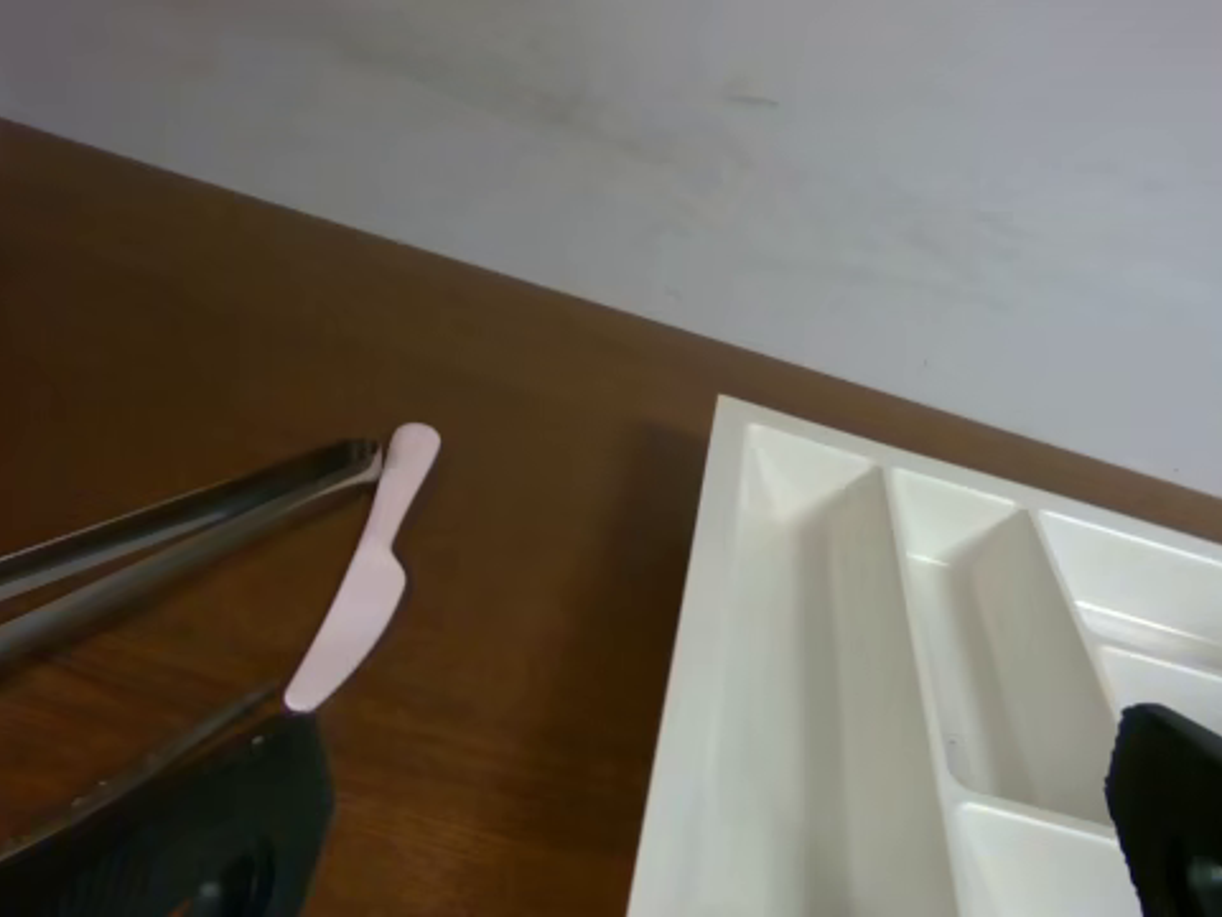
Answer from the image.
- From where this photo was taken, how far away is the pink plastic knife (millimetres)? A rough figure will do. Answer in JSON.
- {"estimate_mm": 322}
